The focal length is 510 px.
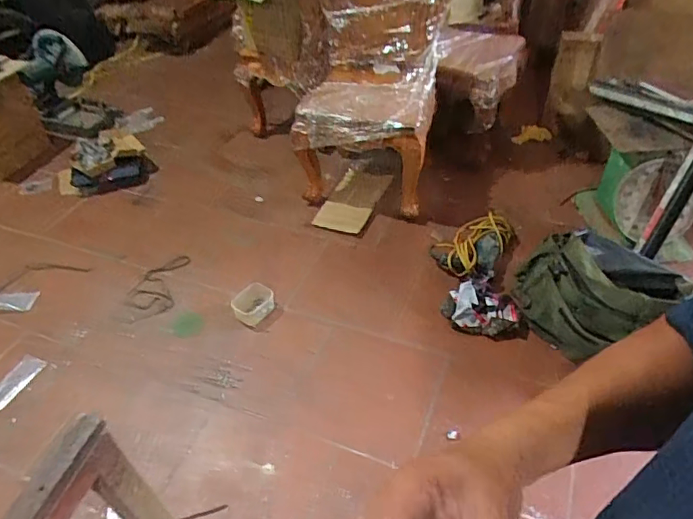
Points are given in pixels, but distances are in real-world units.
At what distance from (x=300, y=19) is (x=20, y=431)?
1.655 meters

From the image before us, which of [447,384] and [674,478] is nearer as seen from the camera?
[674,478]

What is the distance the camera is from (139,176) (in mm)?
2235

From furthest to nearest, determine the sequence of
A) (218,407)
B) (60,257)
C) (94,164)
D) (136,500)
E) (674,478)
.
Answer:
(94,164) > (60,257) > (218,407) > (136,500) > (674,478)

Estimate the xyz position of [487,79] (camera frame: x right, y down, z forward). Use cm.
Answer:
(61.3, -78.5, 222.7)

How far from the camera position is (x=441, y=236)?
6.401 feet

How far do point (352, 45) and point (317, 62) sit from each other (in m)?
0.163

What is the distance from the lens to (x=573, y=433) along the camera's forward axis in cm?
35.5

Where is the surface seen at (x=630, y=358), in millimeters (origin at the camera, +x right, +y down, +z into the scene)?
(218, 76, 394)

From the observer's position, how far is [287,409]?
153.0 cm

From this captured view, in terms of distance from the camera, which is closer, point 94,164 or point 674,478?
point 674,478

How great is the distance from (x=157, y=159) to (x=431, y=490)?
2.632 meters

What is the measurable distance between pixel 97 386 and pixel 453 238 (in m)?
1.328

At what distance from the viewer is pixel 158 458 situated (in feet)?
4.613

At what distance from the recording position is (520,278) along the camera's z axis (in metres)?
1.811

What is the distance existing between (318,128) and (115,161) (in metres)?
0.952

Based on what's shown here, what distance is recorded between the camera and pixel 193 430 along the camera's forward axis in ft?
4.828

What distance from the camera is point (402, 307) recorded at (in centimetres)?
177.8

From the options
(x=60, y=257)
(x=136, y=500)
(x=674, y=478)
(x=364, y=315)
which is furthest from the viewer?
(x=60, y=257)

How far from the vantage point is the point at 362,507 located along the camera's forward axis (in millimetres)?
1299

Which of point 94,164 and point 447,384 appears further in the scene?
point 94,164

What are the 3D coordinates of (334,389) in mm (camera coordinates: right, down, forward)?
(-38, 403, 1585)

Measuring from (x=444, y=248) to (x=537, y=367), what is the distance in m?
0.538
